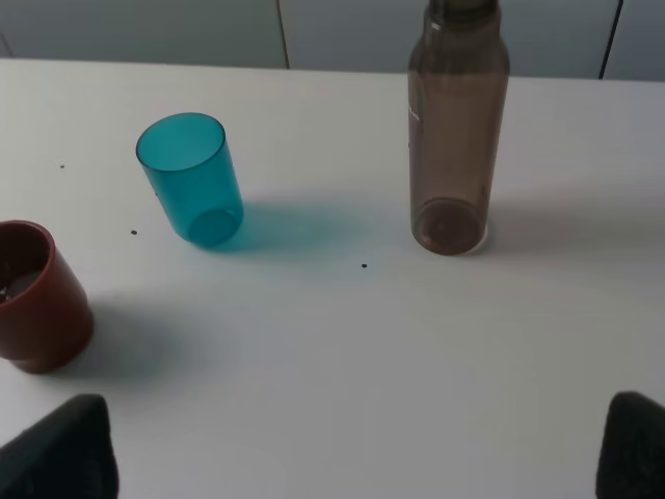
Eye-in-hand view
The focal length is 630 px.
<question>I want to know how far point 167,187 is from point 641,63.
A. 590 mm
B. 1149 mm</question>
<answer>A. 590 mm</answer>
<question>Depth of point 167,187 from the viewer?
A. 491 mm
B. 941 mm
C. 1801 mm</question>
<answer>A. 491 mm</answer>
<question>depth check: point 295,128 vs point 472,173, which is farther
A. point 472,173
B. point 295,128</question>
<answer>B. point 295,128</answer>
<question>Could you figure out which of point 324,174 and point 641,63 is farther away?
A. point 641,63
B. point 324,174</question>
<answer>A. point 641,63</answer>
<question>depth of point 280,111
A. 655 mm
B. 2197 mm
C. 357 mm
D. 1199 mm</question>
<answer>A. 655 mm</answer>
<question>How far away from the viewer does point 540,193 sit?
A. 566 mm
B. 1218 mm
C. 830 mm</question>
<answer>A. 566 mm</answer>
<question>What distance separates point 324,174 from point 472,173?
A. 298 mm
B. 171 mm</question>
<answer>B. 171 mm</answer>
